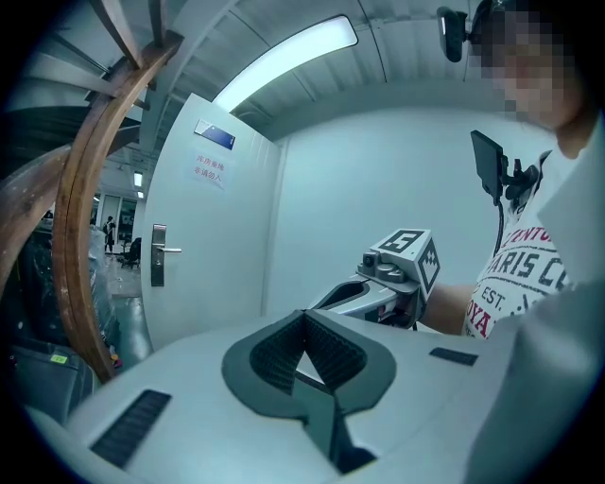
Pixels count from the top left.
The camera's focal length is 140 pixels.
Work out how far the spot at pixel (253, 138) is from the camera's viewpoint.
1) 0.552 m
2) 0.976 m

2) 0.976 m

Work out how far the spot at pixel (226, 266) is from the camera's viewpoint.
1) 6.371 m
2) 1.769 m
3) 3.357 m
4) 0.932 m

4) 0.932 m

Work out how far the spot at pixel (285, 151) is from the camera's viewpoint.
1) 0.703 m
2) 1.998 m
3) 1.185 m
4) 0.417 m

3) 1.185 m

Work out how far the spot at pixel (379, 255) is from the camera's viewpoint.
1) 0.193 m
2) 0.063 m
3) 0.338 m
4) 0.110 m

1) 0.193 m

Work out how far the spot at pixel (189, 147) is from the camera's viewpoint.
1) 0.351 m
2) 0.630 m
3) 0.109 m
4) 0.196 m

2) 0.630 m

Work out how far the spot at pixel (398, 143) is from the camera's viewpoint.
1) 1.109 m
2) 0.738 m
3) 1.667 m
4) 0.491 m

2) 0.738 m

